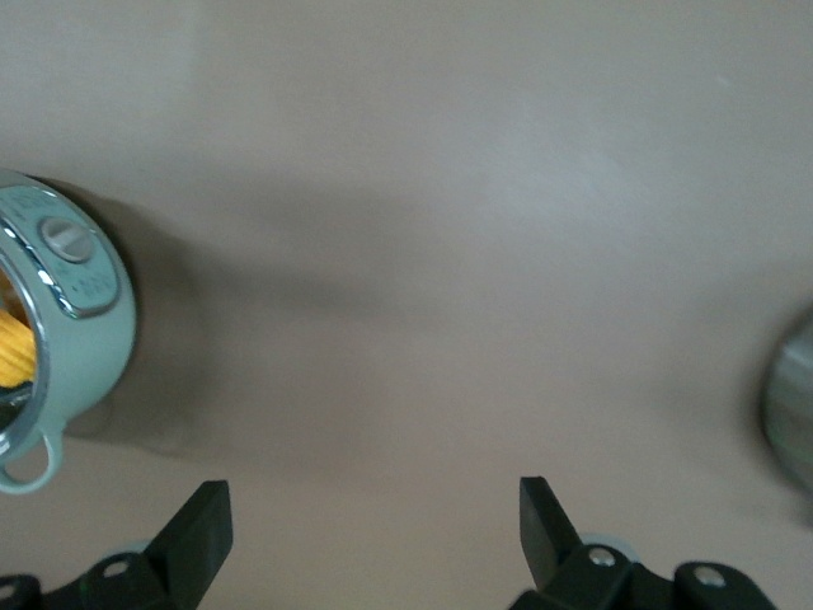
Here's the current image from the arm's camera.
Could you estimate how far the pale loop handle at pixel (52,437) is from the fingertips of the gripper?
35 centimeters
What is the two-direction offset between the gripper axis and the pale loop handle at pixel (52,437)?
left: 27 centimeters, down: 7 centimeters
